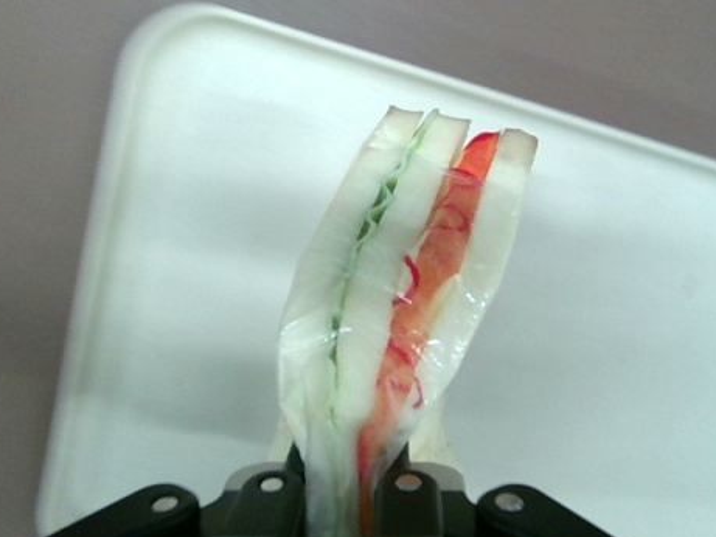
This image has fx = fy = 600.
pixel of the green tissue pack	green tissue pack not visible
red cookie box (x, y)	can't see any red cookie box
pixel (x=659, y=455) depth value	11.2 inches
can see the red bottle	no
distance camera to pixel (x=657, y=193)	9.9 inches
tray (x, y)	(x=212, y=173)
